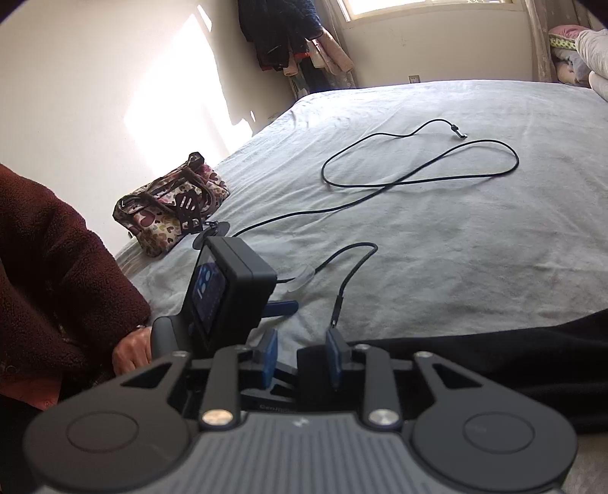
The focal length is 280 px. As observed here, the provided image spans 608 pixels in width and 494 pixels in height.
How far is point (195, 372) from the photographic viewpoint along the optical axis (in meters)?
0.09

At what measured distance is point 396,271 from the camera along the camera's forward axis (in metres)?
0.29

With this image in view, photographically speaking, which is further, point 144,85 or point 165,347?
point 144,85

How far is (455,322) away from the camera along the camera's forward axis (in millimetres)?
224

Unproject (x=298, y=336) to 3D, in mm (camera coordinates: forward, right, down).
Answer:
(287, -2, 70)

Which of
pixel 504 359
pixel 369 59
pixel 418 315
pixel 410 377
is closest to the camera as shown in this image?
pixel 410 377

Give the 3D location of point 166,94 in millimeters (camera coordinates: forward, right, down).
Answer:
(1245, -746, -967)

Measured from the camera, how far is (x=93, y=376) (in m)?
0.32

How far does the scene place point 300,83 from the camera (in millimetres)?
1940

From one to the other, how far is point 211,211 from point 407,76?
2.04 meters

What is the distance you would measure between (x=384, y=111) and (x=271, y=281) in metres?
0.81

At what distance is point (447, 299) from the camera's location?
9.57 inches

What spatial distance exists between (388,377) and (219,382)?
0.161ft

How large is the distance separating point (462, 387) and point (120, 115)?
157.9 cm

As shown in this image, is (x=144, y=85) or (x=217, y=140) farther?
(x=217, y=140)

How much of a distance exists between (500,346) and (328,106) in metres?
1.10

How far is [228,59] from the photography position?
1.54 metres

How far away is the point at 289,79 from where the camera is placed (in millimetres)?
1939

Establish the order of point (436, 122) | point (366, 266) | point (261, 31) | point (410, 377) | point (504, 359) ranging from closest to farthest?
point (410, 377) < point (504, 359) < point (366, 266) < point (436, 122) < point (261, 31)

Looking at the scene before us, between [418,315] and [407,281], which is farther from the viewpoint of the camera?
[407,281]

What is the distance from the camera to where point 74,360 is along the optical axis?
29.0cm

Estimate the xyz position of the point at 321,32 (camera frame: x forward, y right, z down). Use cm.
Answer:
(146.0, 15.1, -163.0)

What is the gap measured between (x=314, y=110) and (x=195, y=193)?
70.4cm
